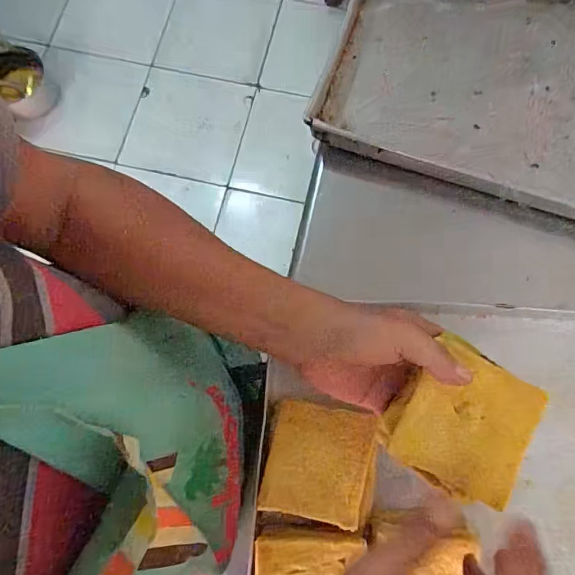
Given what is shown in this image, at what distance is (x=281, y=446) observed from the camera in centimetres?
38.9

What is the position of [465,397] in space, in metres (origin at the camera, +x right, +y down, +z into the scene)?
(0.133, 0.082, 0.304)

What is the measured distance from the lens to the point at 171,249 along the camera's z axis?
32.1 centimetres

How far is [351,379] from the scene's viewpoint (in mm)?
322

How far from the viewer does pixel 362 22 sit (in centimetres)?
52.1

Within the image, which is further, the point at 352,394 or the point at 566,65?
the point at 566,65

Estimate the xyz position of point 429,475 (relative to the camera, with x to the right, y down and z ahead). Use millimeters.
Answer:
(107, 141, 311)

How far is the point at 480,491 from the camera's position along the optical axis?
289 millimetres

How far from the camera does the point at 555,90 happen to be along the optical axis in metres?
0.469

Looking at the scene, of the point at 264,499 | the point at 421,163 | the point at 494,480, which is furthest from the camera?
the point at 421,163

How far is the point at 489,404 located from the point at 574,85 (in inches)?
16.59

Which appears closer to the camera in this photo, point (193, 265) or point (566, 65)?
point (193, 265)

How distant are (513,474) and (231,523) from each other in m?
0.216

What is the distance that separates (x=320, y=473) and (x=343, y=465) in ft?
0.070

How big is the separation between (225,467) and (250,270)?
15.5 centimetres

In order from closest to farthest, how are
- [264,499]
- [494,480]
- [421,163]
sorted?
[494,480] → [264,499] → [421,163]

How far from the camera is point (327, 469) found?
38.2 cm

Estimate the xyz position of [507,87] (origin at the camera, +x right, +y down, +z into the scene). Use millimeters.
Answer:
(261, -238, 470)

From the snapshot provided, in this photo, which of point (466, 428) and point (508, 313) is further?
point (508, 313)

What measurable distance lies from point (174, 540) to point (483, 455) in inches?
8.42

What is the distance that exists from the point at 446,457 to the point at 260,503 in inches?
6.77

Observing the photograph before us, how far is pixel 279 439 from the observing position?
15.35 inches

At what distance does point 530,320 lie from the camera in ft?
1.334
